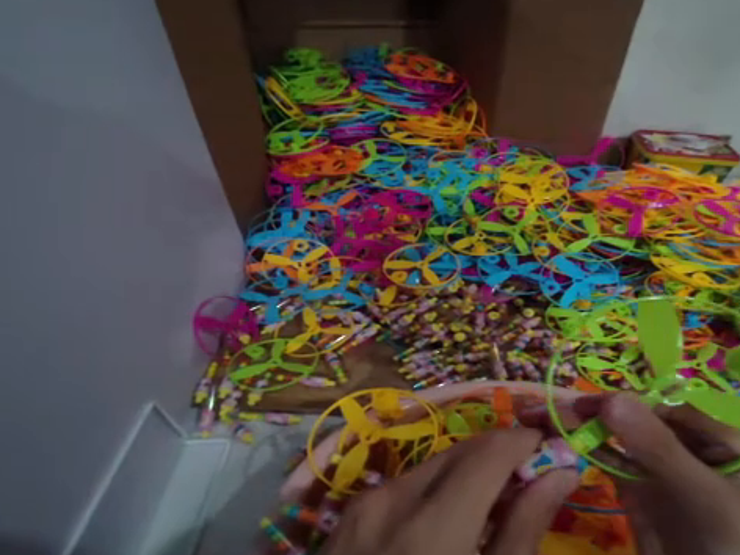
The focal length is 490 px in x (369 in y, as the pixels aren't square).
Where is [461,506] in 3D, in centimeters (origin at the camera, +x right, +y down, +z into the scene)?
(3.0, 9.8, 15.4)

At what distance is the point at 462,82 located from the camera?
31.78 inches

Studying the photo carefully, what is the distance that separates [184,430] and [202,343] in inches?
4.39

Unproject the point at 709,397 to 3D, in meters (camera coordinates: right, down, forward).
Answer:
(0.131, 0.062, 0.174)

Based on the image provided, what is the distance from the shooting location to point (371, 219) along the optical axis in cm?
66.7

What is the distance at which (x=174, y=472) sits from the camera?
459mm

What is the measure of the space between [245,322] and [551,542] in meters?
0.459

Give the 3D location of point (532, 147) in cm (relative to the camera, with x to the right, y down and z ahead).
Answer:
(24.2, -25.5, 71.0)

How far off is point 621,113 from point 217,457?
3.920 ft

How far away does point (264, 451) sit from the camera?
47.9 cm

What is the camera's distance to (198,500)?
17.07 inches

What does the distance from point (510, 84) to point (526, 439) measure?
696mm

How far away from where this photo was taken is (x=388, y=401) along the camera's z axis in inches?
14.20

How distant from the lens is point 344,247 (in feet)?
2.284

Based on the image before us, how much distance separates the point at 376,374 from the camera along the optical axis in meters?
0.543

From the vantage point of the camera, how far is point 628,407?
0.166m
